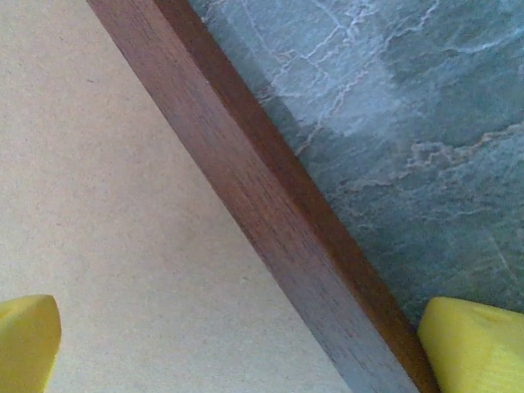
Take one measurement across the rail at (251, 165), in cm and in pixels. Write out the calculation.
Actual size ≈ 2.0 cm
Edges: (214, 191), (284, 143)
Apparent size = √((284 − 214)² + (191 − 143)²) = 85 px
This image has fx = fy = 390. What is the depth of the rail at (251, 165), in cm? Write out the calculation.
Distance from the camera = focal length × actual size ÷ apparent size = 390 × 2.0 ÷ 85 = 9.2 cm
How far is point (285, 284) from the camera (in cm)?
9.0
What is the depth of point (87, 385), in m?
0.163
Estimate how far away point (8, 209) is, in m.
0.155
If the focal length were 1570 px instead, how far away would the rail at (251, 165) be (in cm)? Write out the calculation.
Distance from the camera = focal length × actual size ÷ apparent size = 1570 × 2.0 ÷ 85 = 36.9 cm
